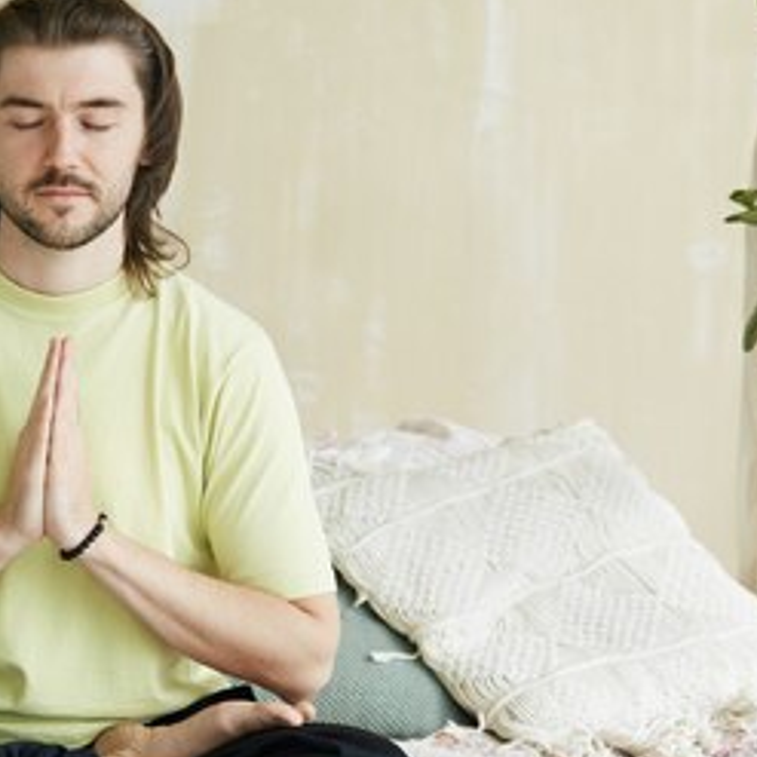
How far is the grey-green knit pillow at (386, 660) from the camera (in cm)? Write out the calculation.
Edge pixels: (339, 600), (476, 724)
Physical size ≈ 20.9 cm
Size in the image = √((476 - 339)² + (724 - 600)²) = 185 px
Focal length ≈ 2410 px
Depth = focal length · physical size / size in the image = 2410 · 20.9 / 185 = 272.3 cm
